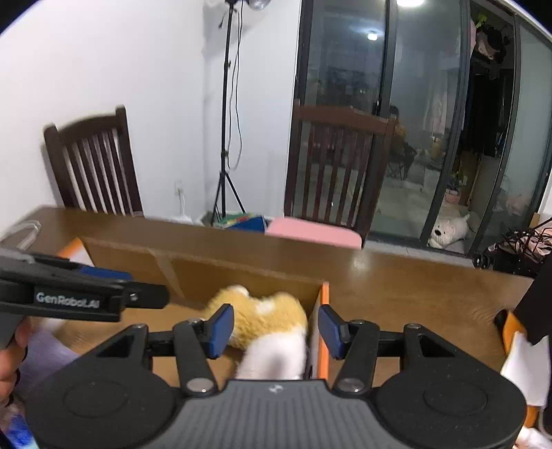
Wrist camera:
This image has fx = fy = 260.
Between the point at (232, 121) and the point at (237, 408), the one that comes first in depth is the point at (237, 408).
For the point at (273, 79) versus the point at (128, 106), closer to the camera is the point at (128, 106).
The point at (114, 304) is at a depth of 0.11 m.
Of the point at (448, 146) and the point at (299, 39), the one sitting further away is the point at (448, 146).
